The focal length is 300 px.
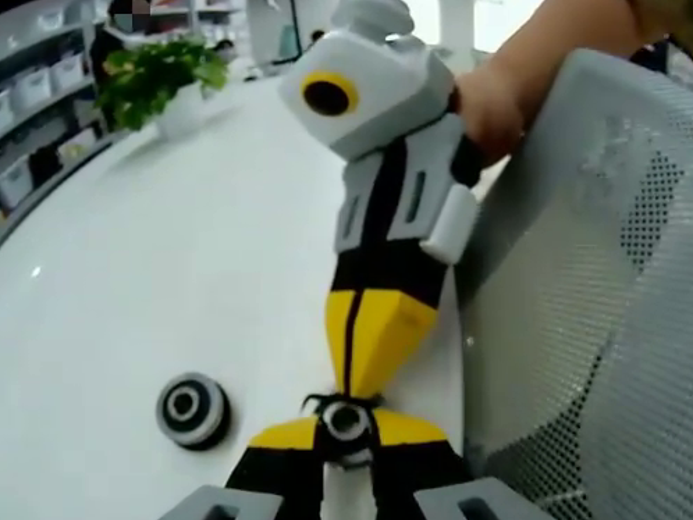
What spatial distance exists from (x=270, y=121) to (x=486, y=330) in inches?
22.38

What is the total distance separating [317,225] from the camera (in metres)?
0.258

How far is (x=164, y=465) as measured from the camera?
0.111m

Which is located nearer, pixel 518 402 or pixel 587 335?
pixel 587 335

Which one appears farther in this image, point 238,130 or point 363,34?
point 238,130

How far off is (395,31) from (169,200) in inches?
13.80

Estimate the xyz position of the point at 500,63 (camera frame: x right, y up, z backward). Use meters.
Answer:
(0.106, 0.138, -0.151)

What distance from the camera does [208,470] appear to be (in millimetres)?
112

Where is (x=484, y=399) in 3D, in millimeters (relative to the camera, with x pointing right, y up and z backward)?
(90, -89, -161)

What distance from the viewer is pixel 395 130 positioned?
137 millimetres

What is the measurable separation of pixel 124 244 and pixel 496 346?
385 mm

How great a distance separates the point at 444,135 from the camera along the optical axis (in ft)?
0.392

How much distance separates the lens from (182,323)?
18.7 centimetres

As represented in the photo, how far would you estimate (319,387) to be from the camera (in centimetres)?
14.9

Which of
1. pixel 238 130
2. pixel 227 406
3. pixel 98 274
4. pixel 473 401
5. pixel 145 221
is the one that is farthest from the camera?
pixel 238 130

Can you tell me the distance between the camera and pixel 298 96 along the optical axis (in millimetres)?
128

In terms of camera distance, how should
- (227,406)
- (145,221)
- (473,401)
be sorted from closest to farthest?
1. (227,406)
2. (473,401)
3. (145,221)

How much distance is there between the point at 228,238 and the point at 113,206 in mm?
308

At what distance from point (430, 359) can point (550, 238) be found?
0.358 ft

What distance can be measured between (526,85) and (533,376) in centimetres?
18.6

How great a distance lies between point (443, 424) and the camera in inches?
5.00

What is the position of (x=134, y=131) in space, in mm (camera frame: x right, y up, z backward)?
(-532, 338, -557)
